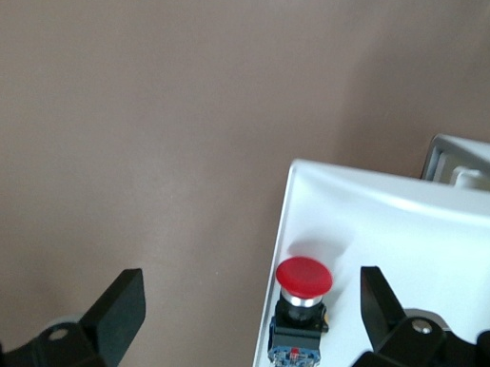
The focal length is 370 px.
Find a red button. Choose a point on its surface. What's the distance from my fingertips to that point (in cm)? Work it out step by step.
Where the fingertips would meet: at (252, 274), depth: about 16.4 cm
Red button: at (303, 276), depth: about 24.3 cm
Ahead = object depth - fingertip depth = 24.3 - 16.4 = 7.9 cm
Right of the fingertips: about 2.8 cm
Down from the fingertips: about 3.0 cm
Straight-line distance = sqrt(ahead^2 + right^2 + down^2) = sqrt(7.9^2 + 2.8^2 + 3.0^2) = 8.9 cm
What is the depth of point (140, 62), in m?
0.382
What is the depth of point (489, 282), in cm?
27.3
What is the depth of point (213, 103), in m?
0.390
